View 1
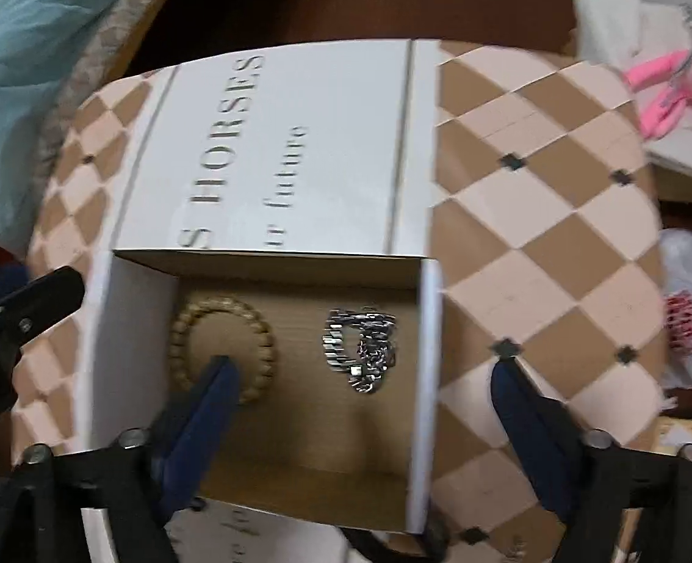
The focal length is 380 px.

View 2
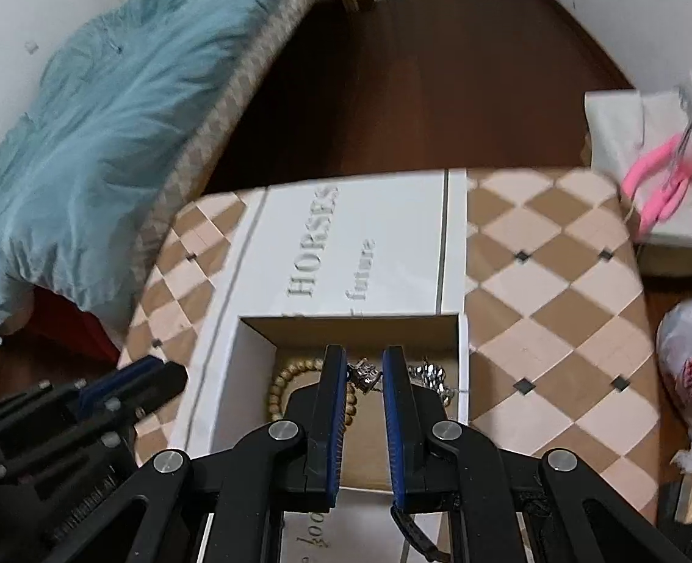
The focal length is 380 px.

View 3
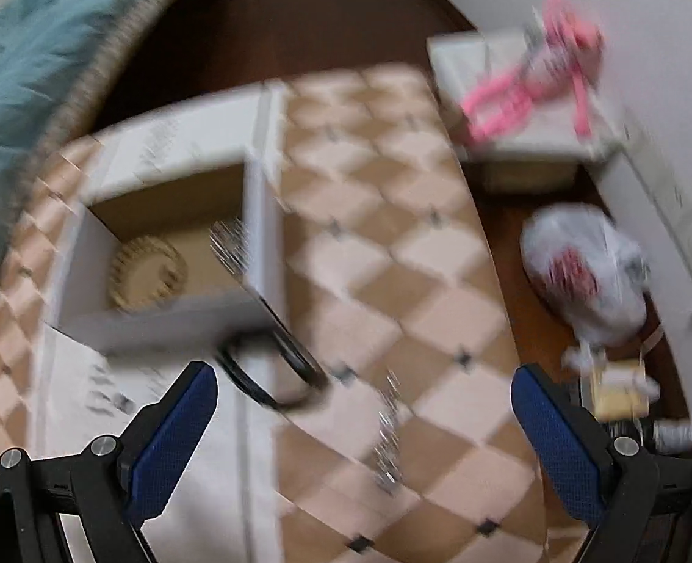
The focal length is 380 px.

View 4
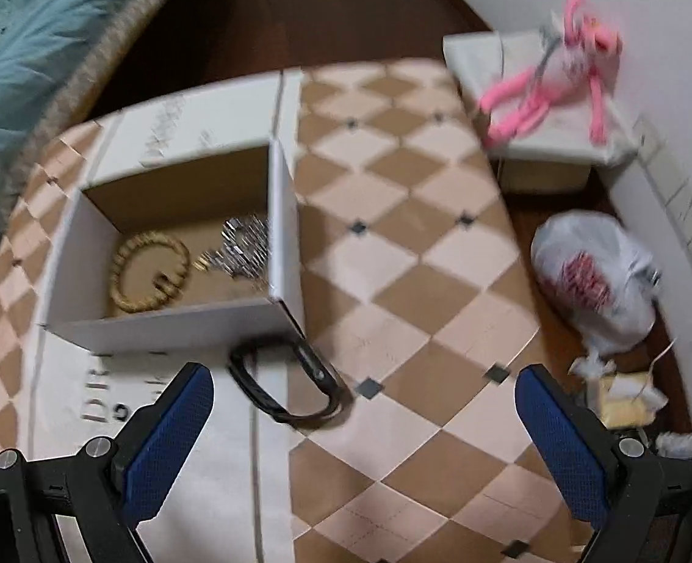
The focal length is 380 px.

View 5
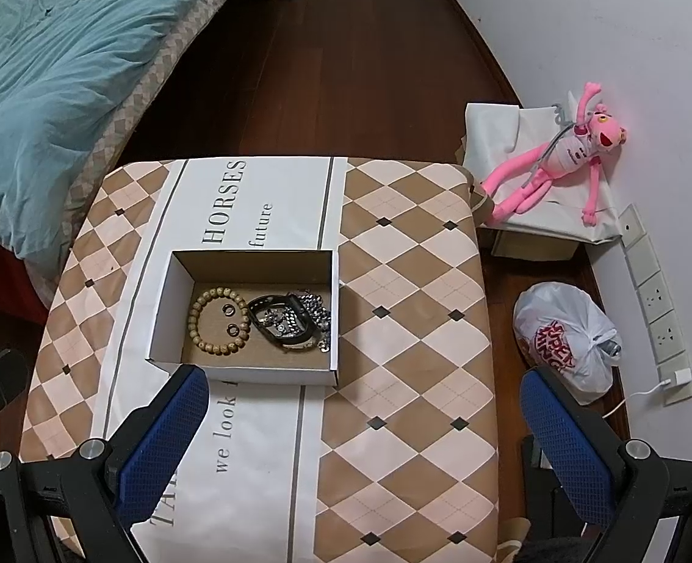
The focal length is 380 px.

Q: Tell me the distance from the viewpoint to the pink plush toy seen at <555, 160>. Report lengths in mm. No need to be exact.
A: 762 mm
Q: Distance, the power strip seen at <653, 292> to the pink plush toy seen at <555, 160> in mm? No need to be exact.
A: 385 mm
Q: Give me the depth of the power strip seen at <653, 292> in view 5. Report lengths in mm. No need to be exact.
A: 591 mm
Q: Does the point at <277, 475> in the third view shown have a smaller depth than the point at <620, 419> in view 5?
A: Yes
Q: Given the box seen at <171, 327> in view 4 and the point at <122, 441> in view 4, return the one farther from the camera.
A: The box seen at <171, 327> in view 4
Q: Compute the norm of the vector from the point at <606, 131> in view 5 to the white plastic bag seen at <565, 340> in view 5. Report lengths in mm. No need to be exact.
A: 455 mm
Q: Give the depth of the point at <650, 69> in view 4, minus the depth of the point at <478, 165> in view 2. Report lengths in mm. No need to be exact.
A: -530 mm
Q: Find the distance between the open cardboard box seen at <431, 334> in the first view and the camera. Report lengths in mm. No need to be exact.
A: 144 mm
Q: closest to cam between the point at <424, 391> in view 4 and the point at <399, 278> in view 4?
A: The point at <424, 391> in view 4
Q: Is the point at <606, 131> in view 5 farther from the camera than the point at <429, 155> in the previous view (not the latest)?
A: Yes
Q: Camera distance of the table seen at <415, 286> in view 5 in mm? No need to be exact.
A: 423 mm
